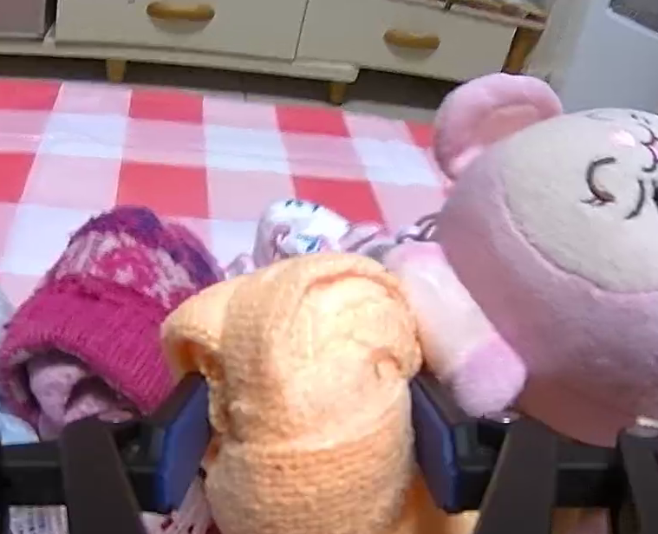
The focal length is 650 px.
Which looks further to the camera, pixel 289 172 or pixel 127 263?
pixel 289 172

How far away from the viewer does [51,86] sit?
381mm

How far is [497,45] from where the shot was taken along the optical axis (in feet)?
4.293

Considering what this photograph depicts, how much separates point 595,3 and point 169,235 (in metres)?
1.312

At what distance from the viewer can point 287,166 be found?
0.370 meters

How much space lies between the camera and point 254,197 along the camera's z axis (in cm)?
33.7

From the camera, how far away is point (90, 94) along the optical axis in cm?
38.5

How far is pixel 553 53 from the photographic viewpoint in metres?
1.314

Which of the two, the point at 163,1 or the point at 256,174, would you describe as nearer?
the point at 256,174

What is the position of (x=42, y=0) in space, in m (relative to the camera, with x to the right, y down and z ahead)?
(-0.524, -0.483, 1.027)

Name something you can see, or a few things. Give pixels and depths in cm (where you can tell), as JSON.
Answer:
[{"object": "red-and-white checked tablecloth", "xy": [161, 150], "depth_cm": 35.2}, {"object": "pink plush animal", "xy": [595, 289]}, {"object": "white patterned cloth", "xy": [300, 228], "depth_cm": 26.1}, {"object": "magenta knitted hat", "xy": [109, 315], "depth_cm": 17.2}]

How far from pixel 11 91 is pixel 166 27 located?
2.762 feet

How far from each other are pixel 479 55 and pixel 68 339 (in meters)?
1.308

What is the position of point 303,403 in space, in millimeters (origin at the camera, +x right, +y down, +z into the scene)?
(-5, 25, 118)

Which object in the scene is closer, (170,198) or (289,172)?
(170,198)

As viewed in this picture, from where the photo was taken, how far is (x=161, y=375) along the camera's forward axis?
0.550 ft

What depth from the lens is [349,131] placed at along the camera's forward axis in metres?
0.423

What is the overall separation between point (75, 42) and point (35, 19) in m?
0.092
